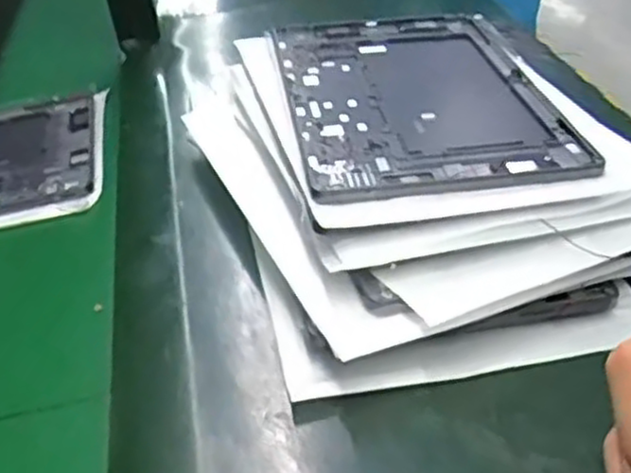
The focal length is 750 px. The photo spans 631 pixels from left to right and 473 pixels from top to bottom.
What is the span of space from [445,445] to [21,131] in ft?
1.48

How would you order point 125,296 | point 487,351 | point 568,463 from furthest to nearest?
1. point 125,296
2. point 487,351
3. point 568,463

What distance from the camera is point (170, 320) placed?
42.8 cm

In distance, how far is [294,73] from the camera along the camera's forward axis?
1.757ft

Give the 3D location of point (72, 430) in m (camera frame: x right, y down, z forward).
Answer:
(-0.122, 0.097, 0.380)

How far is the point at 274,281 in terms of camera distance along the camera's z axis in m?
0.42

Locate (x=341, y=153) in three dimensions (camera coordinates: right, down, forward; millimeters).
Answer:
(16, -50, 448)

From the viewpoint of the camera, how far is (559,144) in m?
0.45

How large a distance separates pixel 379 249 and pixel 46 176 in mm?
302

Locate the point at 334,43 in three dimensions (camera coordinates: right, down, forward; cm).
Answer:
(1.4, -15.1, 57.8)

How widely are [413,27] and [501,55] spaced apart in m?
0.08

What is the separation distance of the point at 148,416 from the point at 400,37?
1.175ft

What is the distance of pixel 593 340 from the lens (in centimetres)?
40.2

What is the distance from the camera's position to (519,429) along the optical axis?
1.187ft

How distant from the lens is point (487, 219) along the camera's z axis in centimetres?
40.2

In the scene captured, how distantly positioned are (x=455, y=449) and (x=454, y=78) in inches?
10.98

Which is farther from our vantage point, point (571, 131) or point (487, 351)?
point (571, 131)

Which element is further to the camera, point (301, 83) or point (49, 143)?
point (49, 143)

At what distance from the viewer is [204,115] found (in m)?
0.58

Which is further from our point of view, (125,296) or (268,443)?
(125,296)

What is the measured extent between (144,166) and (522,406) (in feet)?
1.07

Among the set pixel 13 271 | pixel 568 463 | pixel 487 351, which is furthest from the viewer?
pixel 13 271

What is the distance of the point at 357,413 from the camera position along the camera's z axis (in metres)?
0.37
